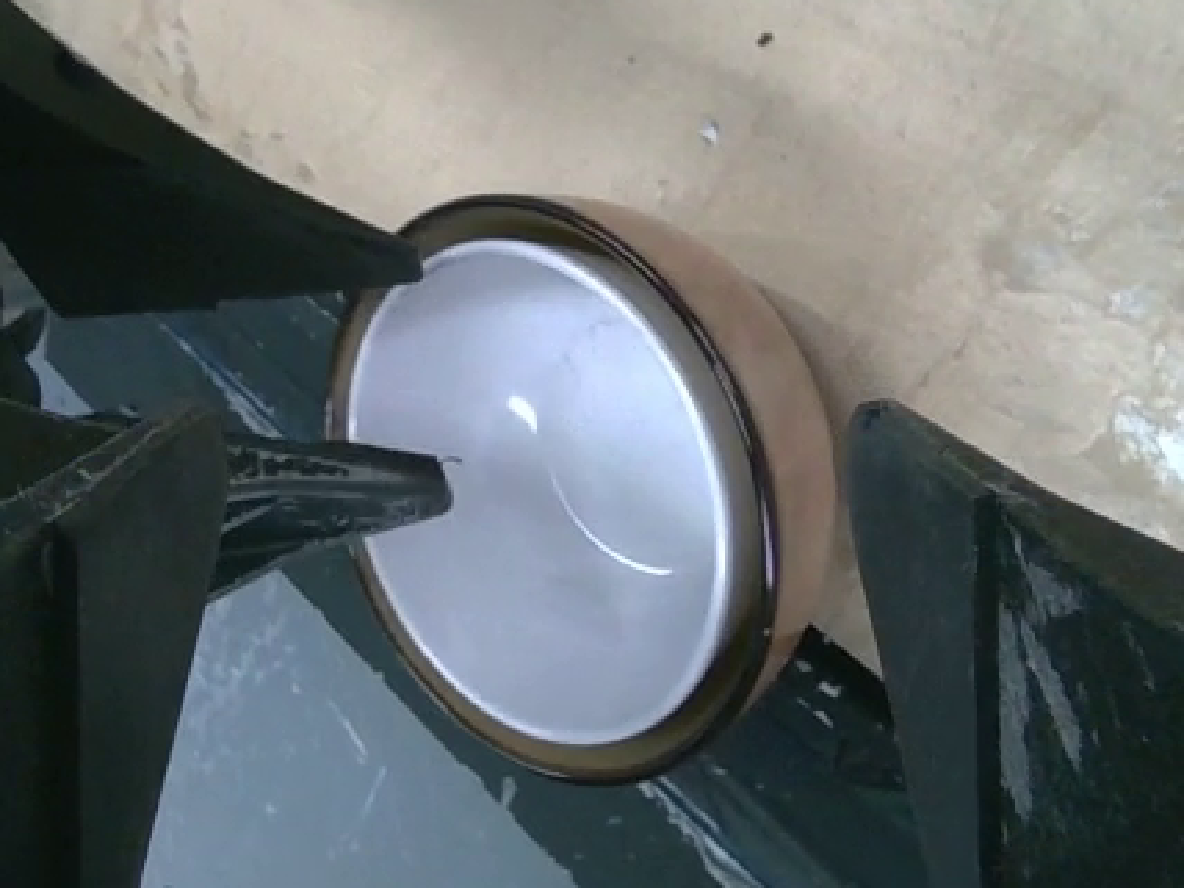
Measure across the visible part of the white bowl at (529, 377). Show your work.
Actual size ≈ 10.9 cm
Edges: (496, 239), (597, 743)
Size in pixels = √((597 - 496)² + (743 - 239)²) = 514 px
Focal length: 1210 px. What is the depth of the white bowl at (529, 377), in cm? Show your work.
Distance from the camera = focal length × actual size / size in pixels = 1210 × 10.9 / 514 = 25.7 cm
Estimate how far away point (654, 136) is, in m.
0.302
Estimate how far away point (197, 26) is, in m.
0.433
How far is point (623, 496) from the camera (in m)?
0.265
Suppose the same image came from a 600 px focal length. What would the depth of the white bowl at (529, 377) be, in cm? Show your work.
Distance from the camera = focal length × actual size / size in pixels = 600 × 10.9 / 514 = 12.7 cm
